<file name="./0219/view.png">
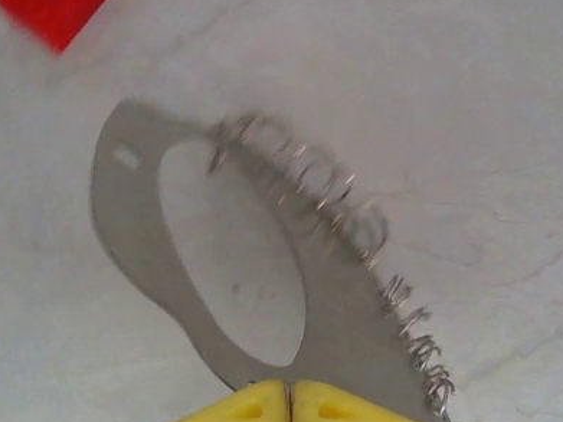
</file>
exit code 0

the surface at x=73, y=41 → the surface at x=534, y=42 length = 22.2 cm
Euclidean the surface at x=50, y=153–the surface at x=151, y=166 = 4.8 cm
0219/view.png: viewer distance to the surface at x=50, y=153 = 26.0 cm
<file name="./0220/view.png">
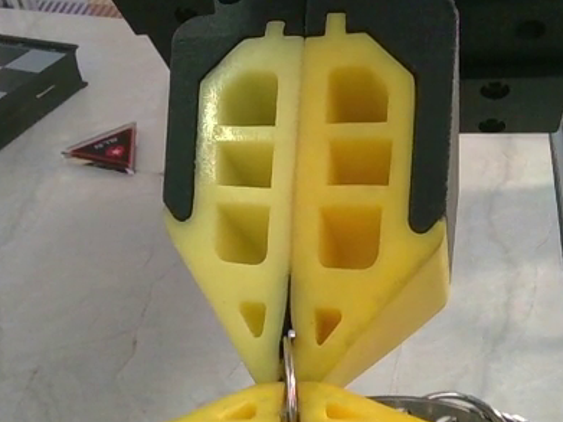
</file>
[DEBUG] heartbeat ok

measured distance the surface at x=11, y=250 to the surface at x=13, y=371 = 10.4 cm
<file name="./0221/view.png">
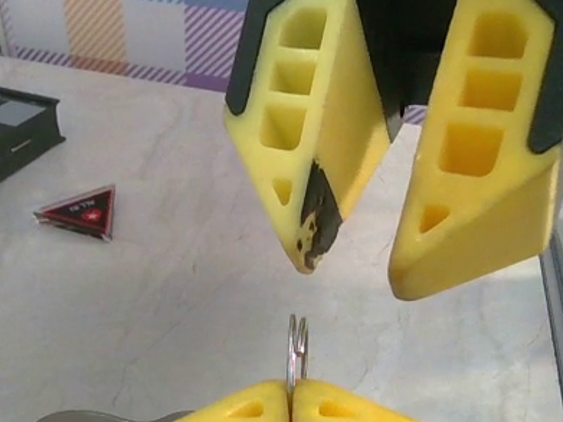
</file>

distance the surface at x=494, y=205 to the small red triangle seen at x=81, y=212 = 39.0 cm
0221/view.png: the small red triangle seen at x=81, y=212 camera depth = 44.0 cm
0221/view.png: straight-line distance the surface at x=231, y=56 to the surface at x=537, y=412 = 55.9 cm
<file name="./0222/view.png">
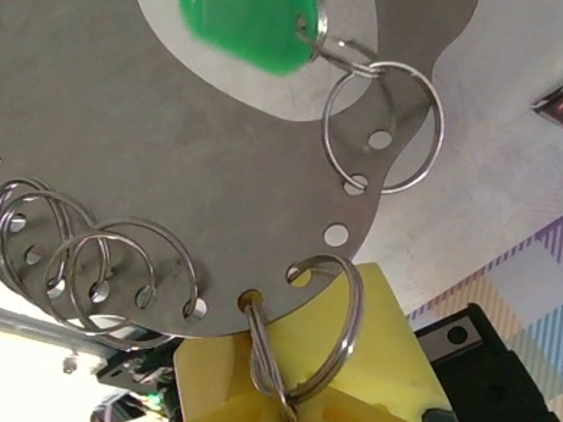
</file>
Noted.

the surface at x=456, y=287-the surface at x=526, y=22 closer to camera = the surface at x=526, y=22
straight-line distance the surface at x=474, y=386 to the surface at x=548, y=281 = 66.0 cm
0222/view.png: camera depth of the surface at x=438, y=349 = 17.3 cm
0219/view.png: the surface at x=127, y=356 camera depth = 23.9 cm
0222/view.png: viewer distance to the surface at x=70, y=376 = 45.5 cm
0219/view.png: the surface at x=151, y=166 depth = 25.7 cm
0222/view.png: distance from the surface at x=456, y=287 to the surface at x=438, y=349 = 64.6 cm
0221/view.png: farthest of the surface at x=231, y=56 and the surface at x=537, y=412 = the surface at x=231, y=56
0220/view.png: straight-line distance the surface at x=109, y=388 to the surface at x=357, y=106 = 25.0 cm
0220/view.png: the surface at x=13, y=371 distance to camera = 30.9 cm
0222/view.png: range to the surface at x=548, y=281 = 74.5 cm
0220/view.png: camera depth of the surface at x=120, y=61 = 61.2 cm
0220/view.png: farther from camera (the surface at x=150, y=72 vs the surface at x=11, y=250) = the surface at x=150, y=72
